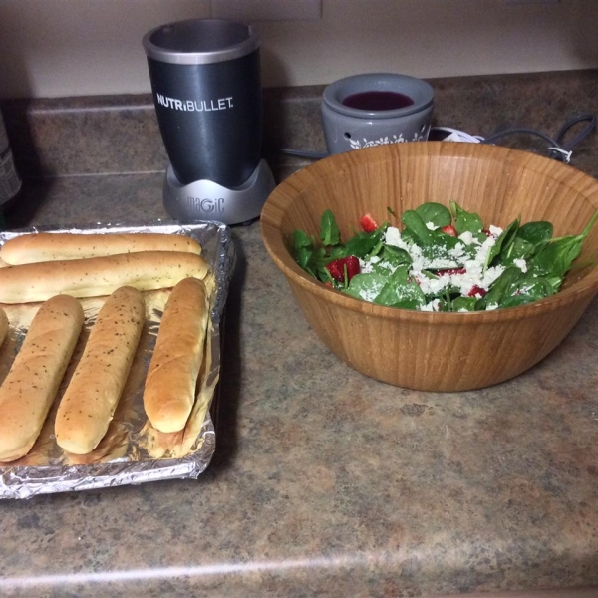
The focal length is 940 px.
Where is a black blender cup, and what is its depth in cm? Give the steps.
Location: (210, 119)
Endpoints: (196, 19), (224, 222)
Apparent span = √((224 - 196)² + (222 - 19)²) = 205 px
Actual span ≈ 20.7 cm
Depth = focal length × actual span / apparent span = 940 × 20.7 / 205 = 94.9 cm
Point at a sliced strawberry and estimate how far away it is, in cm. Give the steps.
Location: (343, 266)
Endpoints: (329, 272), (358, 263)
Apparent span = √((358 - 329)² + (272 - 263)²) = 30 px
Actual span ≈ 2.7 cm
Depth = focal length × actual span / apparent span = 940 × 2.7 / 30 = 84.6 cm
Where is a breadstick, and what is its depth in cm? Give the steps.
Location: (101, 374)
Endpoints: (69, 451), (133, 288)
Apparent span = √((133 - 69)² + (451 - 288)²) = 175 px
Actual span ≈ 14.8 cm
Depth = focal length × actual span / apparent span = 940 × 14.8 / 175 = 79.5 cm
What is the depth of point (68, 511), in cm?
73.8
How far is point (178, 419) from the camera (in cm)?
76.0
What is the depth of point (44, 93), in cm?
108.4
